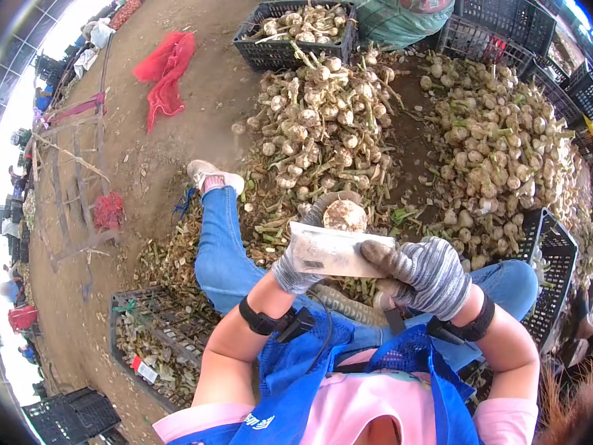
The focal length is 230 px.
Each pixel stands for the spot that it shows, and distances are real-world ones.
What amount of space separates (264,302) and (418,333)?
28.7cm

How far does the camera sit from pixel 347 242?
0.24 metres

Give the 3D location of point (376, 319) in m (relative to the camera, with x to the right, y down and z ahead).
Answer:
(0.197, 0.243, 0.502)

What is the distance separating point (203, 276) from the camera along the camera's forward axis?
1.545ft

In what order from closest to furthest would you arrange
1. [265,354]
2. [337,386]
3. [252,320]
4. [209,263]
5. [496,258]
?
1. [337,386]
2. [252,320]
3. [265,354]
4. [209,263]
5. [496,258]

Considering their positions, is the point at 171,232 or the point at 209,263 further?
the point at 171,232

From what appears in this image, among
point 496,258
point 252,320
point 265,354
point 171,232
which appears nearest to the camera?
point 252,320

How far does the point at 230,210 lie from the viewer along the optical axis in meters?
0.65

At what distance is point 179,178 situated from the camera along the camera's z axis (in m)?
0.89

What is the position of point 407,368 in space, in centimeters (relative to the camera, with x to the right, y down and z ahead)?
(19.0, 25.4, 29.8)

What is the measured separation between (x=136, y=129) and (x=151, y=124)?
0.490ft

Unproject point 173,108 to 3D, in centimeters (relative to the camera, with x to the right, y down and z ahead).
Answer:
(-63.8, -57.8, 93.4)

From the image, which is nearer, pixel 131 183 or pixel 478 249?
pixel 478 249

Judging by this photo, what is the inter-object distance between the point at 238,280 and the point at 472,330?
1.449 feet

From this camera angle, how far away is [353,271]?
228 mm

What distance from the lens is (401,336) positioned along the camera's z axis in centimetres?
35.0

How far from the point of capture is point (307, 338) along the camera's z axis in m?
0.40

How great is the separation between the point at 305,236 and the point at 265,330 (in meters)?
0.16

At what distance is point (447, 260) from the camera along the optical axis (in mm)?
216

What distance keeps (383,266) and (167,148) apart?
1.08m

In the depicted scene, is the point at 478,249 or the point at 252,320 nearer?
the point at 252,320

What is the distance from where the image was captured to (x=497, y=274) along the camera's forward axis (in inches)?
12.89

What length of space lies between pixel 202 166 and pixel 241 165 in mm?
146
